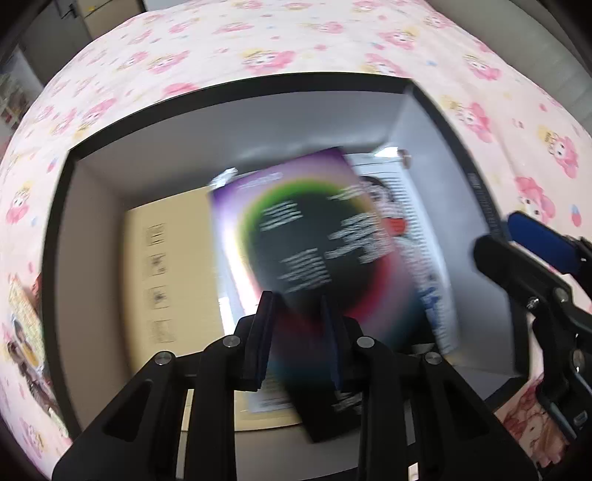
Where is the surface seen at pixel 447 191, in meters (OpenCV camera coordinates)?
(0.116, -0.038, 0.142)

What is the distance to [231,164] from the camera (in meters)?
0.19

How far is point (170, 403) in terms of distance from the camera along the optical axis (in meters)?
0.04

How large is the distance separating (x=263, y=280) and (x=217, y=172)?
0.12m

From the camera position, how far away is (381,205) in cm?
16.6

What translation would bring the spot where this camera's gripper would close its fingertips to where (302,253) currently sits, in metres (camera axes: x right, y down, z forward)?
(0.005, -0.028, 0.006)

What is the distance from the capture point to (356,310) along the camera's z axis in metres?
0.13

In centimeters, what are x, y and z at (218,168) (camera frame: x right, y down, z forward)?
(-6.9, -6.7, 19.2)

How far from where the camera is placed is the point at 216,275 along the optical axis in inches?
6.42

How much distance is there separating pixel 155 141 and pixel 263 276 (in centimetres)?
13.4

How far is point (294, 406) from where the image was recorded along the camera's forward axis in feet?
0.36

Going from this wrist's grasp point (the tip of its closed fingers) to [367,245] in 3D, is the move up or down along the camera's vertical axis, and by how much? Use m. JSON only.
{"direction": "up", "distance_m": 0.032}

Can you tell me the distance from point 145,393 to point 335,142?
219mm

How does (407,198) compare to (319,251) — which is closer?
(319,251)

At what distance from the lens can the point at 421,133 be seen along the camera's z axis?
0.15 m

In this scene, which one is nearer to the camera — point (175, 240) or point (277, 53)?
point (175, 240)

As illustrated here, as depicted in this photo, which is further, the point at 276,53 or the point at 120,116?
the point at 276,53

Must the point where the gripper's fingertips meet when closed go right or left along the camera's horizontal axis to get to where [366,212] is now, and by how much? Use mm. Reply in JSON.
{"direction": "right", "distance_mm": 47}

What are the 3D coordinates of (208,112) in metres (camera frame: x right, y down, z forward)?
(-0.061, -0.092, 0.135)

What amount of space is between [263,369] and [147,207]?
0.19 m

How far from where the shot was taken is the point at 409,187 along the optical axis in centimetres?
17.5

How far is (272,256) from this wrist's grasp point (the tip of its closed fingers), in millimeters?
30

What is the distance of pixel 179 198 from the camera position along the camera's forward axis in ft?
0.60

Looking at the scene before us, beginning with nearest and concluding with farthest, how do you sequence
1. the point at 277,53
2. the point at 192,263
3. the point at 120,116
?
the point at 192,263
the point at 120,116
the point at 277,53

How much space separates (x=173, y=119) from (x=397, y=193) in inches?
7.23

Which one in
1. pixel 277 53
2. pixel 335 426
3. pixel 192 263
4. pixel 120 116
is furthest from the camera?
pixel 277 53

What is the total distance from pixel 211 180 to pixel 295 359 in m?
0.17
